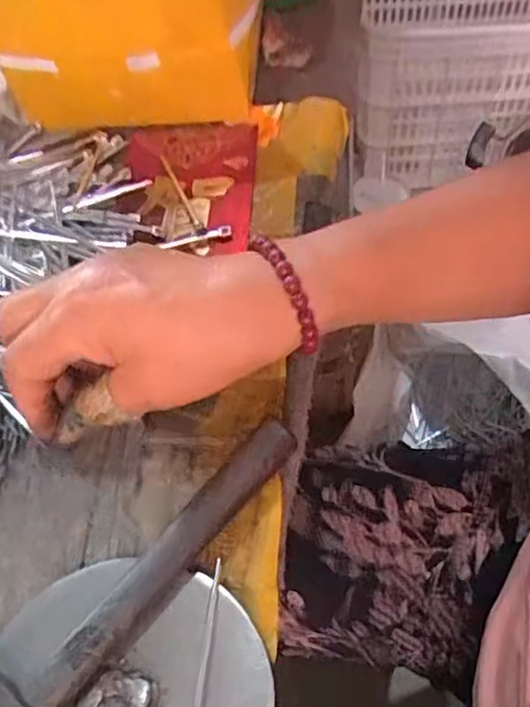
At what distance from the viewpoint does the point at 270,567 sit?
28.4cm

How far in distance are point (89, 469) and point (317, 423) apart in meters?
0.69

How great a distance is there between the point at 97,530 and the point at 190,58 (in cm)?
29.3

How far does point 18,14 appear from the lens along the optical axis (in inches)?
16.03

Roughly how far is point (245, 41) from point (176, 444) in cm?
26.0

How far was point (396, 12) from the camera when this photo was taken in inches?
58.50

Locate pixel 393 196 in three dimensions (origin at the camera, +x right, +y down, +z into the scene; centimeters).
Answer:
(21.0, -23.6, 102.8)

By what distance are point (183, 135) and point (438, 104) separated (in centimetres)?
87.1

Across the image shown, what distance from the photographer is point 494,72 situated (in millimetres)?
1147

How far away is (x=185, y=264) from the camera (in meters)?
0.31

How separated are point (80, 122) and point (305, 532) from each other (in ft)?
1.03

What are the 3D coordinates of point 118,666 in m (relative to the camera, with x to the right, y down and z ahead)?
(-0.062, 0.135, 0.257)

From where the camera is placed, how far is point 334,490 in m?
0.42

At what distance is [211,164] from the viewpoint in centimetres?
44.0

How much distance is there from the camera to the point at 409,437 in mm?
951

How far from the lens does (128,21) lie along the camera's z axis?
410 millimetres

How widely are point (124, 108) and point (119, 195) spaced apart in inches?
2.76

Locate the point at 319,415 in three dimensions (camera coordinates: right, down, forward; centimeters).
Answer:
(9.0, 10.5, 98.8)
